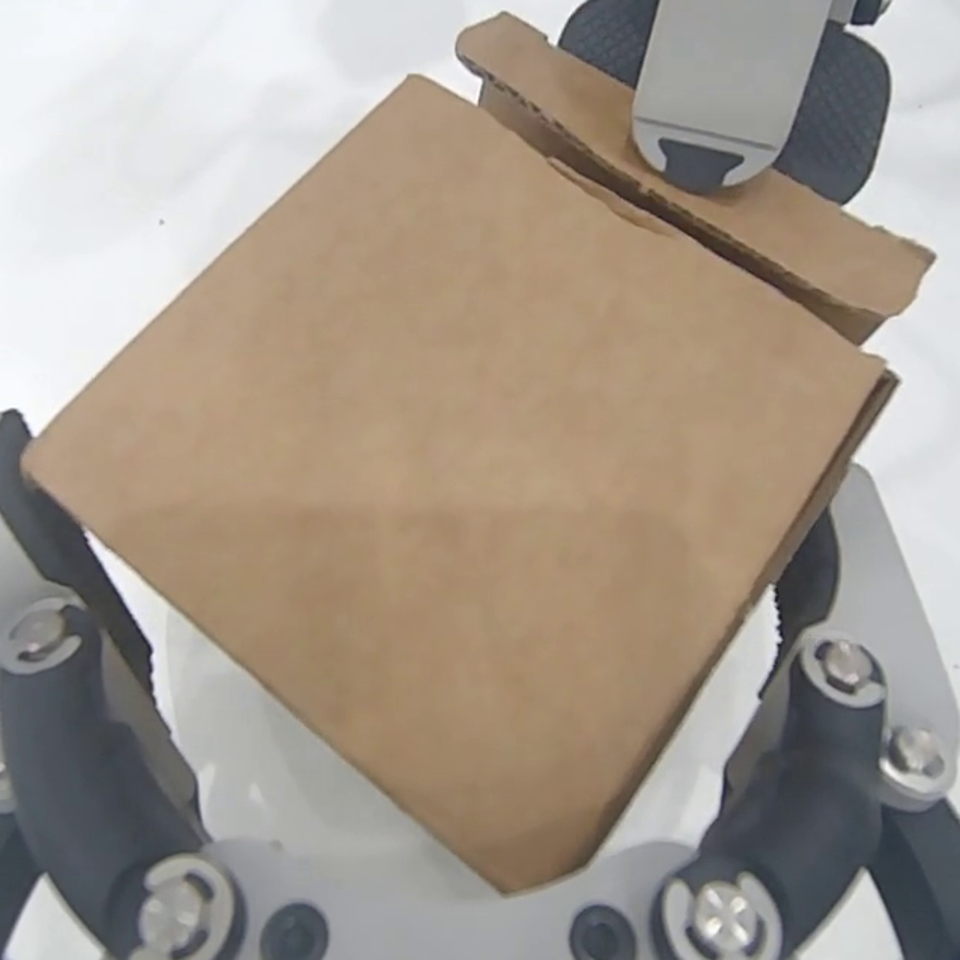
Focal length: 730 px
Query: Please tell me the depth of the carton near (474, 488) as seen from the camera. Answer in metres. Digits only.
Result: 0.09
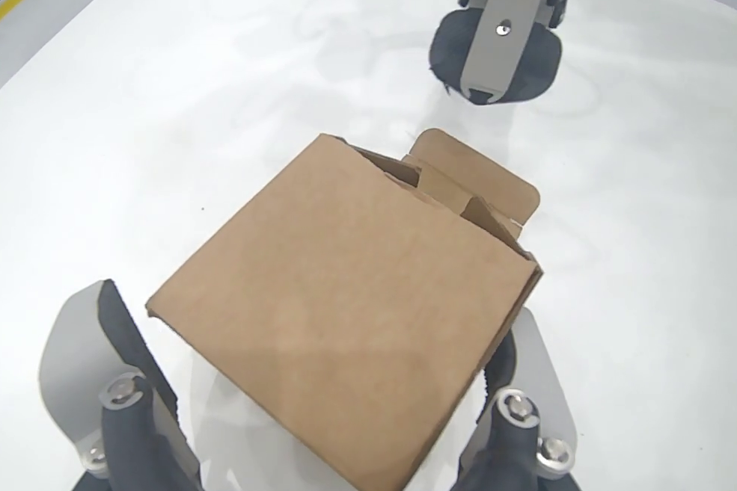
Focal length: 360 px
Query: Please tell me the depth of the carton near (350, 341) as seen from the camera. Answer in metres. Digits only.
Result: 0.09
